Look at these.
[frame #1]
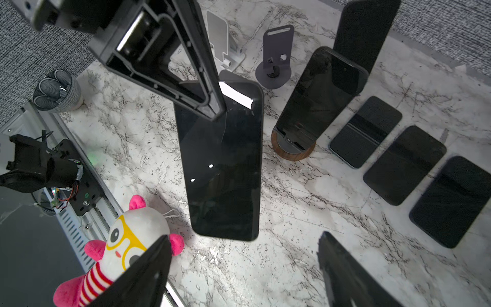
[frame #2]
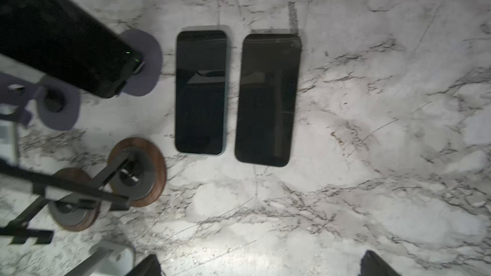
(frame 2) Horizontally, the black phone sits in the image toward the left.
